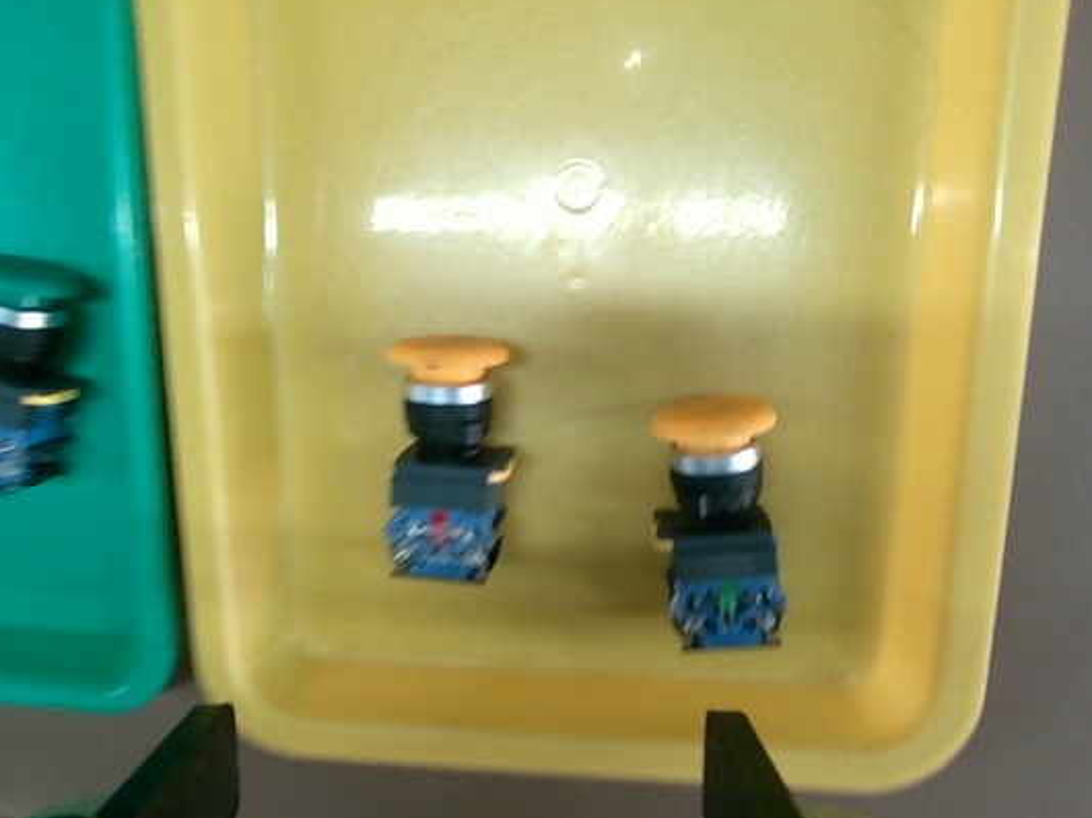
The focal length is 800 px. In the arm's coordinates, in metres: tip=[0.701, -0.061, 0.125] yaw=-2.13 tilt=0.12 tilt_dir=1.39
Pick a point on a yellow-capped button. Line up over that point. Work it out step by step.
Yellow-capped button: at (450, 359)
Going straight down, the gripper lands at: (538, 548)
Offset right in the picture ~ -0.025 m
Offset up in the picture ~ 0.070 m
Picture right, in the arm's axes = (cos(yaw), sin(yaw)) = (cos(-2.13), sin(-2.13)) = (-0.531, -0.848)
Picture up, in the arm's axes = (-sin(yaw), cos(yaw)) = (0.848, -0.531)
Move = offset right * picture right + offset up * picture up = -0.025 * (-0.531, -0.848) + 0.070 * (0.848, -0.531) = (0.073, -0.016) m
New position = tip + move = (0.701, -0.061) + (0.073, -0.016) = (0.774, -0.077) m
Length of the move = sqrt(0.073**2 + (-0.016)**2) = 0.075 m
Lined up to begin with (within 0.02 m)? 0.075 >= 0.02, so no
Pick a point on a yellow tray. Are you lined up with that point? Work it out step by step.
Yellow tray: at (810, 126)
Going straight down, the gripper lands at: (538, 548)
Offset right in the picture ~ 0.088 m
Offset up in the picture ~ 0.141 m
Picture right, in the arm's axes = (cos(yaw), sin(yaw)) = (cos(-2.13), sin(-2.13)) = (-0.531, -0.848)
Picture up, in the arm's axes = (-sin(yaw), cos(yaw)) = (0.848, -0.531)
Move = offset right * picture right + offset up * picture up = 0.088 * (-0.531, -0.848) + 0.141 * (0.848, -0.531) = (0.073, -0.149) m
New position = tip + move = (0.701, -0.061) + (0.073, -0.149) = (0.774, -0.210) m
Length of the move = sqrt(0.073**2 + (-0.149)**2) = 0.166 m
Lined up (within 0.02 m)? 0.166 >= 0.02, so no
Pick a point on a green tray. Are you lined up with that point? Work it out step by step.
Green tray: at (27, 596)
Going straight down, the gripper lands at: (538, 548)
Offset right in the picture ~ -0.206 m
Offset up in the picture ~ -0.026 m
Picture right, in the arm's axes = (cos(yaw), sin(yaw)) = (cos(-2.13), sin(-2.13)) = (-0.531, -0.848)
Picture up, in the arm's axes = (-sin(yaw), cos(yaw)) = (0.848, -0.531)
Move = offset right * picture right + offset up * picture up = -0.206 * (-0.531, -0.848) + (-0.026) * (0.848, -0.531) = (0.087, 0.188) m
New position = tip + move = (0.701, -0.061) + (0.087, 0.188) = (0.788, 0.127) m
Length of the move = sqrt(0.087**2 + 0.188**2) = 0.207 m
Lined up (within 0.02 m)? 0.207 >= 0.02, so no
